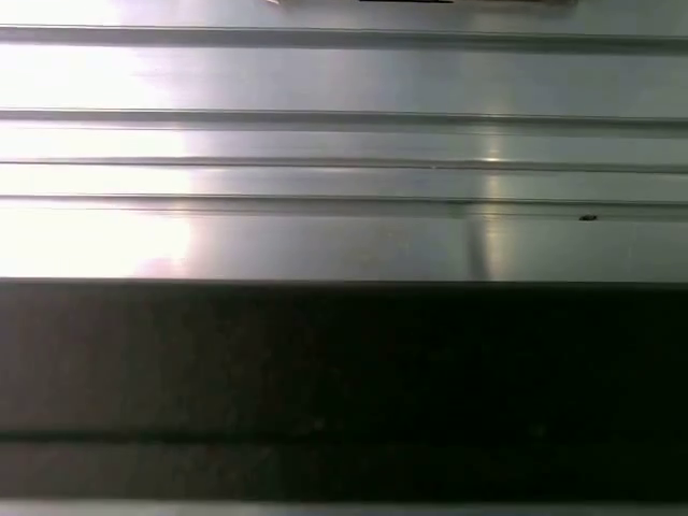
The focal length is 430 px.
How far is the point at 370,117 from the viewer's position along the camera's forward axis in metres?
0.20

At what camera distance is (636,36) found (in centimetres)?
20.1

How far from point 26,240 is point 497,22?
9.72 inches

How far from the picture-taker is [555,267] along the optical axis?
20.3 centimetres

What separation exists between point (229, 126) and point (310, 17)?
0.06 meters

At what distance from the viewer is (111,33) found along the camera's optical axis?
20.0cm

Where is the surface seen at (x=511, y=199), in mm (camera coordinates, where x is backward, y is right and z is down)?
(-203, 81, -30)

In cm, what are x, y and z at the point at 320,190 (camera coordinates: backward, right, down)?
(-20.2, -1.0, -3.4)

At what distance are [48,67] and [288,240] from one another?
13.9 cm

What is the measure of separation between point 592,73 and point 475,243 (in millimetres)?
99

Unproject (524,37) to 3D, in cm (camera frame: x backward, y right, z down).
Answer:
(-20.2, 8.7, -10.8)

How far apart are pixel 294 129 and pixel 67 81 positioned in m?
0.11

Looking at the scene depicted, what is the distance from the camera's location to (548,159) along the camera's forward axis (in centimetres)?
20.2

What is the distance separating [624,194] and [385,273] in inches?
4.76

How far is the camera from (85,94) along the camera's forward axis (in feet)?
0.65

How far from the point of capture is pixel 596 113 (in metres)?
0.20

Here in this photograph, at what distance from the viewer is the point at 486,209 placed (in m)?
0.20

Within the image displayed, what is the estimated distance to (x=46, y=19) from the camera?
0.653 ft
